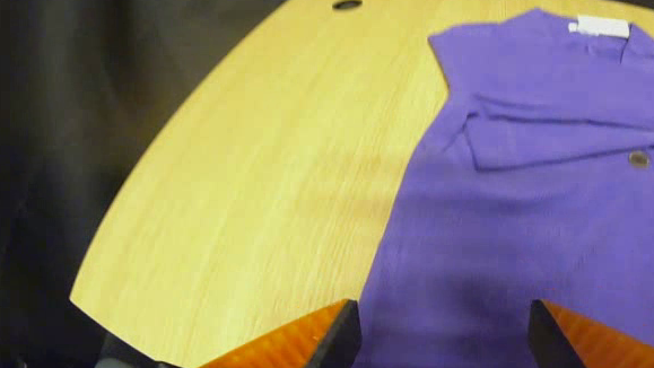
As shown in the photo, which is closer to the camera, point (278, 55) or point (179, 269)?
point (179, 269)

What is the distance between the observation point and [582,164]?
0.935 ft

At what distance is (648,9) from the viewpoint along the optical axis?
44.4cm

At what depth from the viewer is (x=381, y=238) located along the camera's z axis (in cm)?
30.4

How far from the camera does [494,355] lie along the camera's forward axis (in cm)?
21.5

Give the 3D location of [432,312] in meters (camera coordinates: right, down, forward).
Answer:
(0.073, 0.112, 0.251)

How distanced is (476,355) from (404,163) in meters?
0.21

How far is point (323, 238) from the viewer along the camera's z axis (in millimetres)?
323

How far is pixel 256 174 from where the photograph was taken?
1.280 feet

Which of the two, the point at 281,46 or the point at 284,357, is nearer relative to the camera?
the point at 284,357

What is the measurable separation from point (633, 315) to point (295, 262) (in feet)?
0.94

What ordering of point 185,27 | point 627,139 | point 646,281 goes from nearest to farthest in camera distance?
point 646,281 < point 627,139 < point 185,27

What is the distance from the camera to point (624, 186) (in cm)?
25.6

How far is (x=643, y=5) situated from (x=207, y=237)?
0.90m

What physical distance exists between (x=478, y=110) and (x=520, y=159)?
0.297ft

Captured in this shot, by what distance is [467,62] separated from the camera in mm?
428

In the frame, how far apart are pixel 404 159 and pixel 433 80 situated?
0.488ft

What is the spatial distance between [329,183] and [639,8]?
0.76 metres

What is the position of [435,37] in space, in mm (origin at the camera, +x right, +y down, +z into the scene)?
(151, -250, 483)

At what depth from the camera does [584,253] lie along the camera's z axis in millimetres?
234

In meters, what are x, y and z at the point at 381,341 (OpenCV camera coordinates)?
(0.032, 0.135, 0.249)

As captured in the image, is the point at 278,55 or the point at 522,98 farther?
the point at 278,55

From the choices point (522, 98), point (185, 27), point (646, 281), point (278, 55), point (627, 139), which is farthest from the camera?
point (185, 27)
